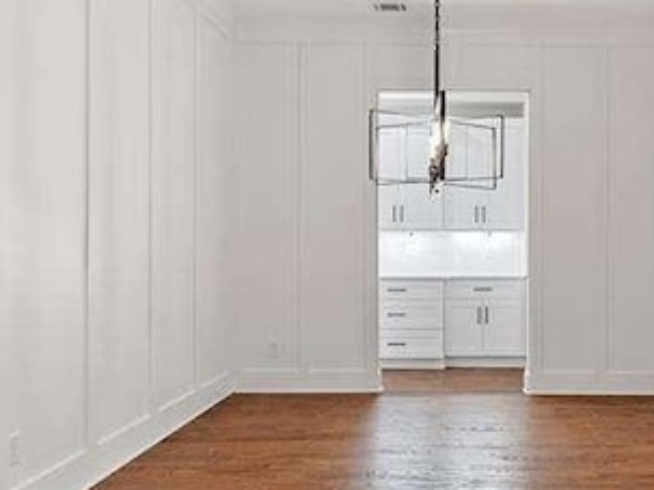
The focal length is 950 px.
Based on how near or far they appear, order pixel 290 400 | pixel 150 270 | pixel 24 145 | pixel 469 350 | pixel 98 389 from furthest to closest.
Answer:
pixel 469 350 > pixel 290 400 > pixel 150 270 > pixel 98 389 > pixel 24 145

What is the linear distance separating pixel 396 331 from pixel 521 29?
3181 millimetres

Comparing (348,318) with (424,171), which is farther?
(424,171)

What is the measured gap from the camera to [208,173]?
666 centimetres

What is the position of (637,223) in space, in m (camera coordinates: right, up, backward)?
(2.35, 0.16, -6.98)

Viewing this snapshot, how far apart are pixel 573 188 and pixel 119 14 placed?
145 inches

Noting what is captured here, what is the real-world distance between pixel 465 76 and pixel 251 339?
102 inches

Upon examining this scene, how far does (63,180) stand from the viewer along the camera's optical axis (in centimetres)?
417

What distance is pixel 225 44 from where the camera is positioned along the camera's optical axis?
7057 millimetres

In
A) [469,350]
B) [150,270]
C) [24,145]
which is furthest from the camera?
[469,350]

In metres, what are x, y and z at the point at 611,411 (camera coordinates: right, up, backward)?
(1.92, -1.13, -6.25)

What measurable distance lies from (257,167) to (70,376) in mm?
3410

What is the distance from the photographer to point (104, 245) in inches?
184

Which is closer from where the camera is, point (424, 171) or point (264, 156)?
point (264, 156)

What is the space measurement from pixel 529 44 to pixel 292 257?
244cm

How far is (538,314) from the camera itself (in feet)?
23.3

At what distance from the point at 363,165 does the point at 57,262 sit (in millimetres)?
3592

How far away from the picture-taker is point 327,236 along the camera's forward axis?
734 cm

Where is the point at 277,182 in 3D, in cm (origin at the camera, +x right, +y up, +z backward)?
(-37, 48, -738)

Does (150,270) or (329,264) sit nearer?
(150,270)

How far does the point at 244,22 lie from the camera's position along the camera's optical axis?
7.31 metres

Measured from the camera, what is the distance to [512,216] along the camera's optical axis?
9318 millimetres

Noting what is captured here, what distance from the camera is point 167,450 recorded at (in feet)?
17.3
